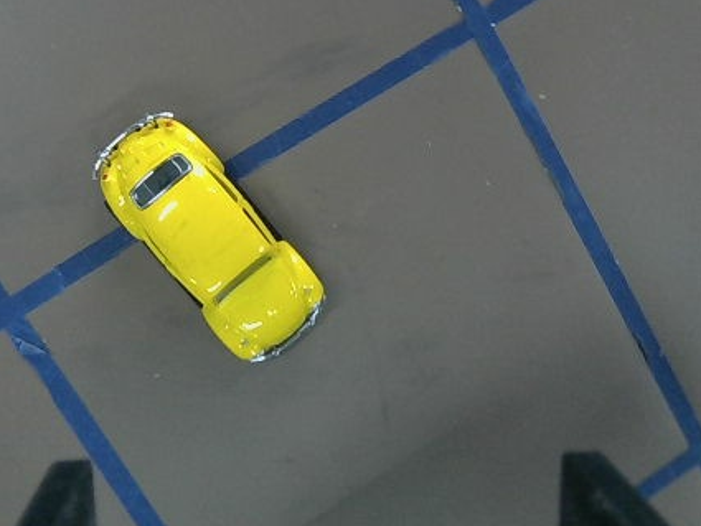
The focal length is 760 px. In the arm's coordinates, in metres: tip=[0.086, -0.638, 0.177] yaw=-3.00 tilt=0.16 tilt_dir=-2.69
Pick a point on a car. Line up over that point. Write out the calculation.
Car: at (169, 192)
Where the gripper would land: (240, 326)
Error right in the image ≈ -0.027 m
Error up in the image ≈ 0.055 m
Image right, in the arm's axes = (cos(yaw), sin(yaw)) = (cos(-3.00), sin(-3.00)) = (-0.990, -0.141)
Image up, in the arm's axes = (-sin(yaw), cos(yaw)) = (0.141, -0.990)
Move = error right × image right + error up × image up = -0.027 × (-0.990, -0.141) + 0.055 × (0.141, -0.990) = (0.034, -0.051) m
Target = tip + move = (0.086, -0.638) + (0.034, -0.051) = (0.120, -0.689) m
Distance to move = √(0.034² + (-0.051)²) = 0.061 m
Lined up before the move (within 0.02 m)? 0.061 ≥ 0.02, so no
